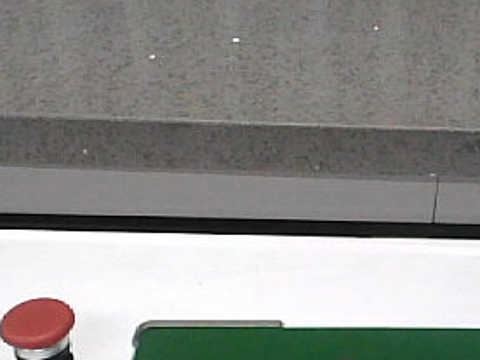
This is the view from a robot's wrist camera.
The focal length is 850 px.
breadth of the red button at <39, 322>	1.4 inches
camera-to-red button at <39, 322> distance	17.9 inches
